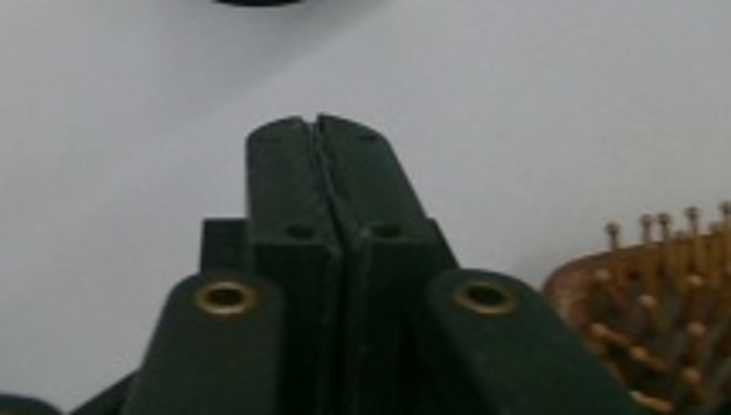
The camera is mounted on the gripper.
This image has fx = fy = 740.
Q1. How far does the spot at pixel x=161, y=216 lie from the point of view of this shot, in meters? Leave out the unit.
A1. 0.206

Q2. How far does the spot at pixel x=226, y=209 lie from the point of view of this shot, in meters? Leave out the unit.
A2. 0.210

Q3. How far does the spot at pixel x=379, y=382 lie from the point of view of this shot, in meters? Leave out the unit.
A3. 0.082

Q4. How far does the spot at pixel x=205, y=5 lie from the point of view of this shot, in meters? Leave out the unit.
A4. 0.260

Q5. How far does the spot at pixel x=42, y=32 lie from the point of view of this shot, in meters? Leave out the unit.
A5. 0.242

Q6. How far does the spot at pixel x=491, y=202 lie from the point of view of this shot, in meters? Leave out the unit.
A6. 0.224

